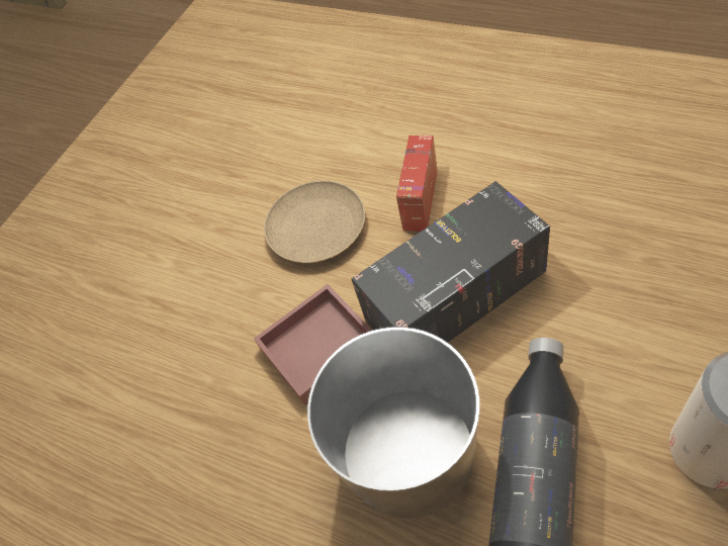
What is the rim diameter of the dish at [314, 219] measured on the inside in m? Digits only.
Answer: 0.111
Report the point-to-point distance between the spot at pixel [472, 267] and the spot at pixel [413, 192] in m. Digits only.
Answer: 0.124
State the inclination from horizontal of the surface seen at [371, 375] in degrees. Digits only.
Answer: 86
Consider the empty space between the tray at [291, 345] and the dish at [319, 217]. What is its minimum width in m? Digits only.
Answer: 0.034
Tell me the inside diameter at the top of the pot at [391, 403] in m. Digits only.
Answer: 0.128
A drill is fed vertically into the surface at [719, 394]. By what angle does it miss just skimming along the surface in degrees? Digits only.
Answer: 90
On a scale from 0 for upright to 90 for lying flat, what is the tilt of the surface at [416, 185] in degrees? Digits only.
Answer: 90
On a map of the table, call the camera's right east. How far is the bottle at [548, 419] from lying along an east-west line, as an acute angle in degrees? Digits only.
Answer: 78
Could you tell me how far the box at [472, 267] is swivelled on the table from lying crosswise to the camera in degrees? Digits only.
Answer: 35
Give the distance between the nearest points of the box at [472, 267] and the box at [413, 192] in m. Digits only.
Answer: 0.045
